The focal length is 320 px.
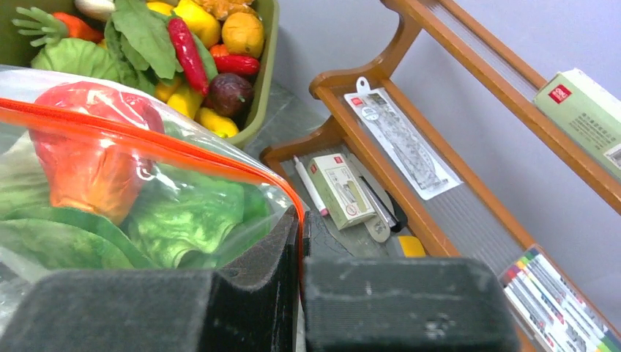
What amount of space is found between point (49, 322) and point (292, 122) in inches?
22.52

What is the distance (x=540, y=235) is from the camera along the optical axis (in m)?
0.51

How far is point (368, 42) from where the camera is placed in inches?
19.97

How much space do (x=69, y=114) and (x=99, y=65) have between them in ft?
0.89

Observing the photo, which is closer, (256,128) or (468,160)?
(256,128)

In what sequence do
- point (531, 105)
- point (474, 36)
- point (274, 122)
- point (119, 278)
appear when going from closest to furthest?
point (119, 278), point (531, 105), point (474, 36), point (274, 122)

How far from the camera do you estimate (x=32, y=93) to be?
0.15 meters

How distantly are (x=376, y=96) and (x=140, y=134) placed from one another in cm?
35.7

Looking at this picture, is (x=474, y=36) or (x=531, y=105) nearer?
(x=531, y=105)

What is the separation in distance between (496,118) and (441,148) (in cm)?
11.2

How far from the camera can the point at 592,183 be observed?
0.25m

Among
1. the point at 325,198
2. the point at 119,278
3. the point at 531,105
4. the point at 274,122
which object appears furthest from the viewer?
the point at 274,122

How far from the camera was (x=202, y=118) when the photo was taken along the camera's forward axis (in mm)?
425

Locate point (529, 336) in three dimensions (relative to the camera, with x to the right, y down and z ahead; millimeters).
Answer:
(202, 153, 297)

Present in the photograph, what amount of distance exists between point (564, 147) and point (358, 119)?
21.5 cm

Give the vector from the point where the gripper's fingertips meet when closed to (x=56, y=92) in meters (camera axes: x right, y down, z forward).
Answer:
(-0.119, -0.058, 0.001)

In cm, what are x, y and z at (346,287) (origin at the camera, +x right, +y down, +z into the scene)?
(0.3, 1.2, 3.3)

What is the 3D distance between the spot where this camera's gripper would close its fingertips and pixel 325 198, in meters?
0.32

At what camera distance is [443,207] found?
0.37 metres

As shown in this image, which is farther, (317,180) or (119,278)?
(317,180)

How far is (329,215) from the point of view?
18.73 inches

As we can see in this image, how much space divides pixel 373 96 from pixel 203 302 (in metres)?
0.44

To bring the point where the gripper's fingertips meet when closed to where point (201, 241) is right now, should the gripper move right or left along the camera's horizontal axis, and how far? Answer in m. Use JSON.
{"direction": "left", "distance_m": 0.049}

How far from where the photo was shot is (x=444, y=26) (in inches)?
12.46

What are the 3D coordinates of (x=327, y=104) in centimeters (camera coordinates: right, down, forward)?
(1.5, -8.9, 40.3)

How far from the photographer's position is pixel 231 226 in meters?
0.15

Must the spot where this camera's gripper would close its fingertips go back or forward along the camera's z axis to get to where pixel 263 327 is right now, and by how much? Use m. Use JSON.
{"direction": "back", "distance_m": 0.095}
